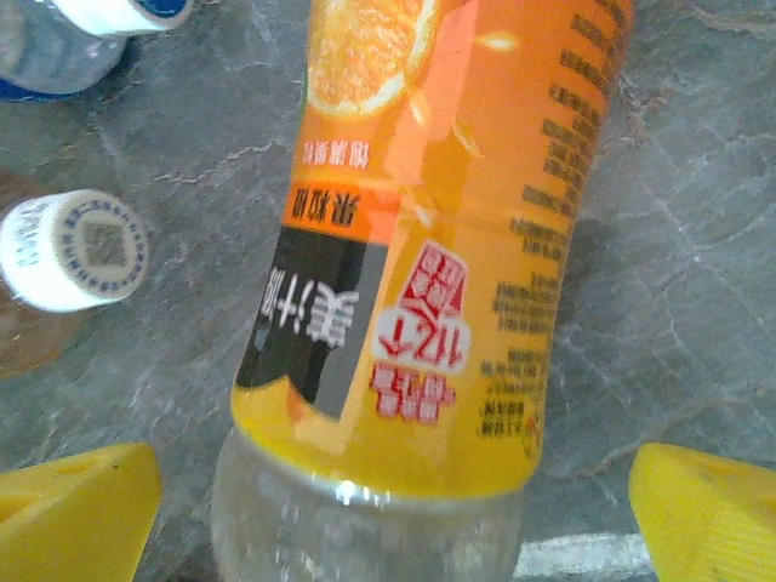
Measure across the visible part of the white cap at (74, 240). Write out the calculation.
Actual size ≈ 3.0 cm
Opposite edges: (74, 190), (74, 311)
Apparent size = 311 - 190 = 121 px
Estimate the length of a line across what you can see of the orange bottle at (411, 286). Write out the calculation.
Actual size ≈ 5.1 cm
Opposite edges: (273, 258), (555, 316)
Apparent size = √((555 - 273)² + (316 - 258)²) = 288 px
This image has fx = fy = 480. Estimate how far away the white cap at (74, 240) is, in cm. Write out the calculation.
Distance from the camera = focal length × actual size / apparent size = 480 × 3.0 / 121 = 11.9 cm
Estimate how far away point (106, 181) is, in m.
0.165
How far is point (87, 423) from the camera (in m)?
0.171
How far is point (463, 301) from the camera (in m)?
0.071
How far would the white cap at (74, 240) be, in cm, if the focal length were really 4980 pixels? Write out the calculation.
Distance from the camera = focal length × actual size / apparent size = 4980 × 3.0 / 121 = 123.5 cm
